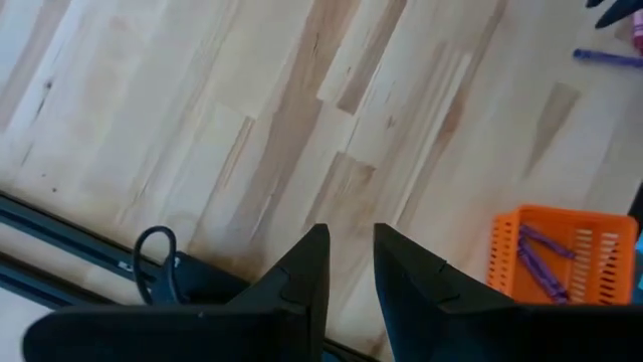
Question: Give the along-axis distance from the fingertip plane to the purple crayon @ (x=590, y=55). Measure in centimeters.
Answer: 28.0 cm

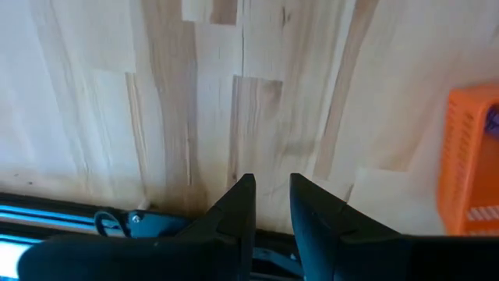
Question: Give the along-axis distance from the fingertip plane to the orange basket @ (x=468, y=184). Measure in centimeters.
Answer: 6.6 cm

